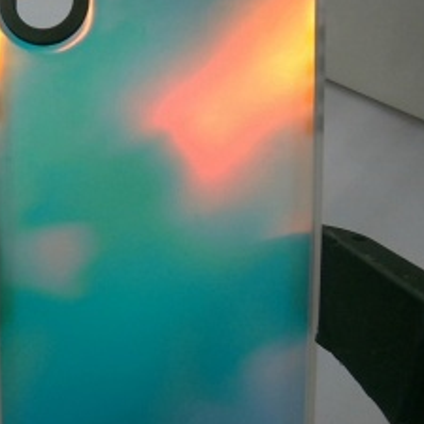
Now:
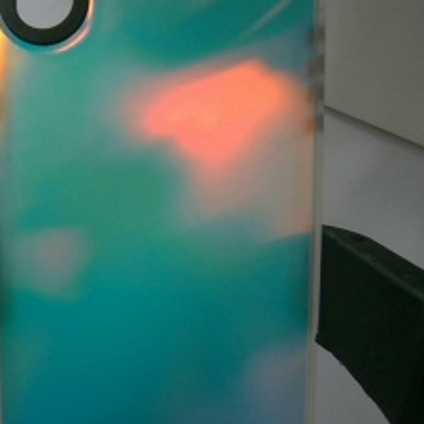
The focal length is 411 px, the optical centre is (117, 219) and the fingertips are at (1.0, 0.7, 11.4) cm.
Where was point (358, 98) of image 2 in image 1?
[399, 88]
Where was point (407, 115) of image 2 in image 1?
out of view
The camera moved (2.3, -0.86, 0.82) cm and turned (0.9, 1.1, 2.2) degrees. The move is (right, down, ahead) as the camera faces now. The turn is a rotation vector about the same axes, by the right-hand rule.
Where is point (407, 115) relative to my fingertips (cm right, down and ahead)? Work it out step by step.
Same point in image 1: out of view, so can't triangulate
Depth ≈ 23.1 cm
Right of the camera ≈ 16.6 cm
Down from the camera ≈ -5.9 cm
From the fingertips = (right, down, depth) - fingertips = (16.6, -5.9, 23.1) - (1.0, 0.7, 11.4) = (15.6, -6.6, 11.7) cm
Would the fingertips close on that exact spot? no
